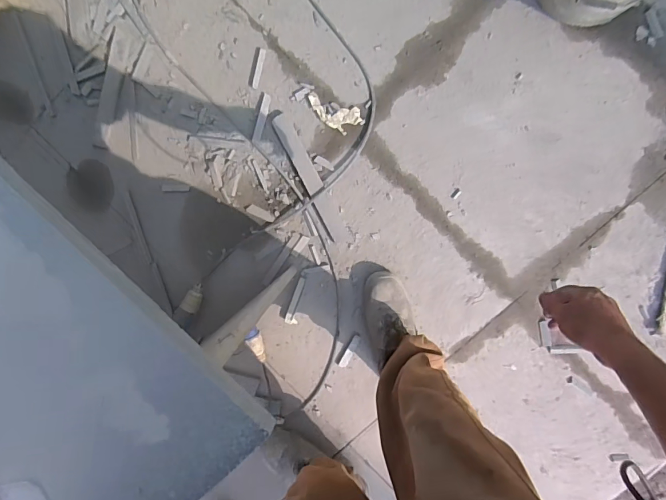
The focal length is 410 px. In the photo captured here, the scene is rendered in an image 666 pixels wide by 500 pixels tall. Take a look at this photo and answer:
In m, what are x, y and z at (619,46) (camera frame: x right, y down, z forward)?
(0.667, -0.475, 0.950)

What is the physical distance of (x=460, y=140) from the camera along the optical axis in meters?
1.00

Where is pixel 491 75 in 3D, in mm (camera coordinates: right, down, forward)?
(377, -415, 970)

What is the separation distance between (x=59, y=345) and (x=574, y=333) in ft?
1.62

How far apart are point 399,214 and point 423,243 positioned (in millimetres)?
94

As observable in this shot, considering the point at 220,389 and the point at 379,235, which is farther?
the point at 379,235

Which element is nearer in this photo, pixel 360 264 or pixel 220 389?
pixel 220 389

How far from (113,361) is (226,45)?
910 mm

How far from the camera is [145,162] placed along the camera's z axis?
3.393 ft

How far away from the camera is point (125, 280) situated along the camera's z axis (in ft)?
0.95

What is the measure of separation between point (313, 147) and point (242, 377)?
627mm

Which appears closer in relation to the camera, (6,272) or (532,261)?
(6,272)

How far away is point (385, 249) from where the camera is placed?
1046 millimetres

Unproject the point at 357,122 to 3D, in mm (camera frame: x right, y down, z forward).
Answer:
(61, -314, 1003)

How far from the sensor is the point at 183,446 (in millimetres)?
303

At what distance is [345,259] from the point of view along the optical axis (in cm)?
105.1

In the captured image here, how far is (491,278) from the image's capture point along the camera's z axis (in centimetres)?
103.8

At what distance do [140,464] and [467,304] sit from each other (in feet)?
2.92

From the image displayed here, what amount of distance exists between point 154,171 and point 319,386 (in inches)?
27.92

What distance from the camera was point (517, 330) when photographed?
41.47 inches

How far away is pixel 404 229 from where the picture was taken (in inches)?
40.68
